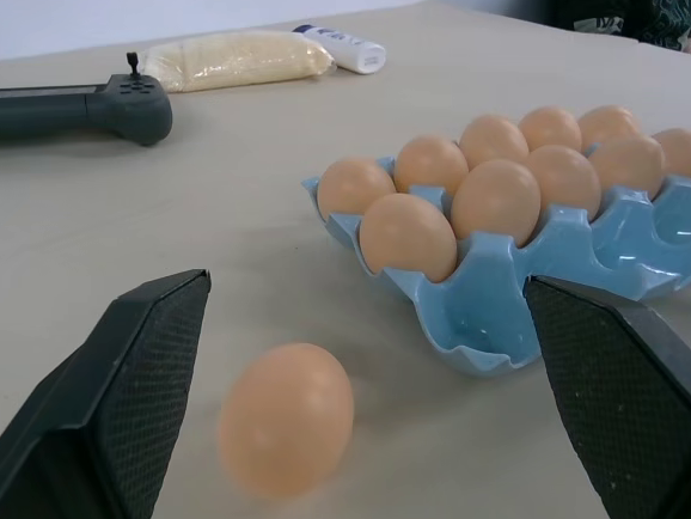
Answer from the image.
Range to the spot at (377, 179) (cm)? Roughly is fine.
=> The depth is 22 cm.
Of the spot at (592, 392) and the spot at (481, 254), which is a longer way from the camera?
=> The spot at (481, 254) is the more distant one.
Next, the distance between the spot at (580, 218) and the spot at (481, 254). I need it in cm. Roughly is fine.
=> 6 cm or so.
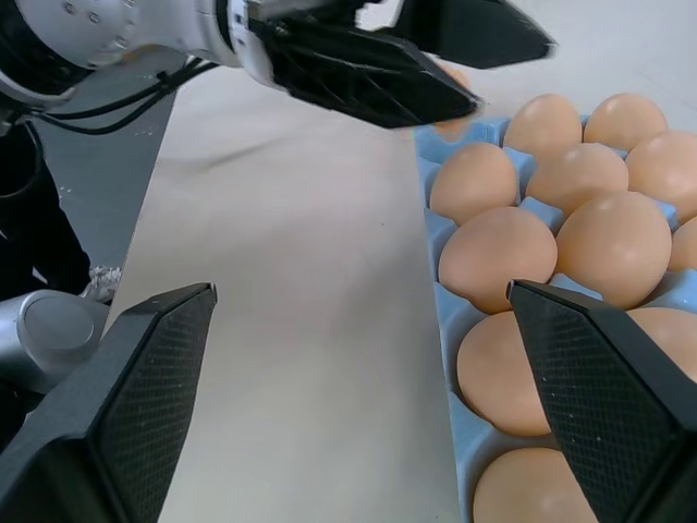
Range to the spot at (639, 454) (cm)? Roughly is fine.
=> The depth is 6 cm.
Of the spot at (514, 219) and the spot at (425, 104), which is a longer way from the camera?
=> The spot at (514, 219) is the more distant one.
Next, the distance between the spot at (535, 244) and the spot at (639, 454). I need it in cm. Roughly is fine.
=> 10 cm or so.
